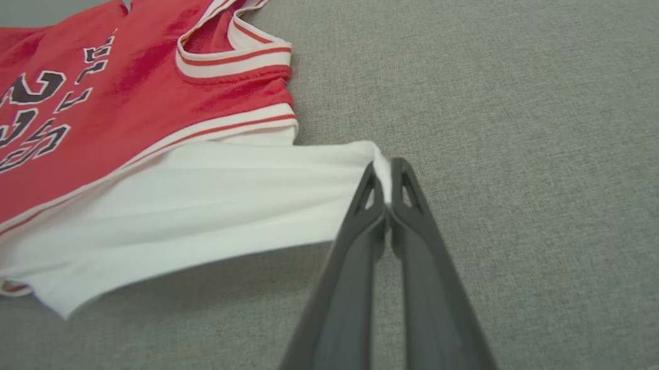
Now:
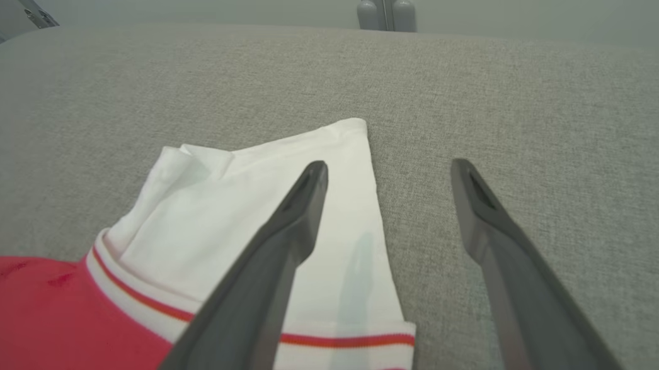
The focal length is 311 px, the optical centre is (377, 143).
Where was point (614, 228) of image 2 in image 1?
out of view
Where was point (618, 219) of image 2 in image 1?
out of view
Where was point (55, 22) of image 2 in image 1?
out of view
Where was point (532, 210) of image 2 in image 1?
out of view
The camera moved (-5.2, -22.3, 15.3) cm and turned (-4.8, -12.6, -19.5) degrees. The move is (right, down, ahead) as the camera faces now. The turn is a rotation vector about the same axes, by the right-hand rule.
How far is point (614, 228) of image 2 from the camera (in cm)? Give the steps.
Match in image 1: out of view, so can't triangulate
Depth ≈ 13.9 cm
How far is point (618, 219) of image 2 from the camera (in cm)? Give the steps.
Match in image 1: out of view, so can't triangulate
Depth ≈ 14.2 cm
